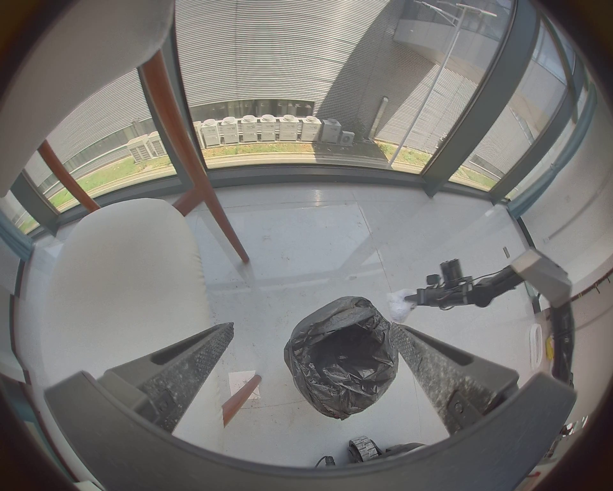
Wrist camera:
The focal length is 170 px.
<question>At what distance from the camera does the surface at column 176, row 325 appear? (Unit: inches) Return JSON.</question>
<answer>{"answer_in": 5.2}</answer>
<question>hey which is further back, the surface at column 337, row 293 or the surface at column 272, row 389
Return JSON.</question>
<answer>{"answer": "surface at column 337, row 293"}</answer>
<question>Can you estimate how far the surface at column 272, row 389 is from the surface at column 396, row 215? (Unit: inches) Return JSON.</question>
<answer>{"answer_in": 38.7}</answer>
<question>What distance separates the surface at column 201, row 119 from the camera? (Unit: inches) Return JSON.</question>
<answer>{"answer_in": 20.1}</answer>
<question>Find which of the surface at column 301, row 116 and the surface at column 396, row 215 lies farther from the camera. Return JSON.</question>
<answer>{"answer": "surface at column 396, row 215"}</answer>
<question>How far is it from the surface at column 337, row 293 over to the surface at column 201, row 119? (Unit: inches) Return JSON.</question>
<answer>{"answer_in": 35.7}</answer>
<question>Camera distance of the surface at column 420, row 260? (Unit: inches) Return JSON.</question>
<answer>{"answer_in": 29.4}</answer>
